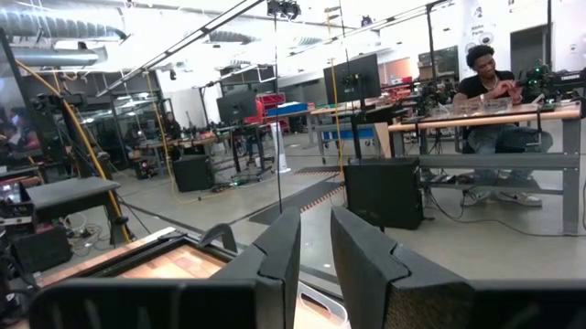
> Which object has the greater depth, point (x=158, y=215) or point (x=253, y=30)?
Point (x=253, y=30)
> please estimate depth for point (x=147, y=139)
Approx. 5.21 m
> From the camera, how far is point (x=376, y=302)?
Approx. 0.07 m
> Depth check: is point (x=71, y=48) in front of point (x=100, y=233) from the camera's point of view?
Nope
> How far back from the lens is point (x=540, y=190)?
Approx. 2.14 m
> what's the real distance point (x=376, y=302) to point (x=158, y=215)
Approx. 4.03 m
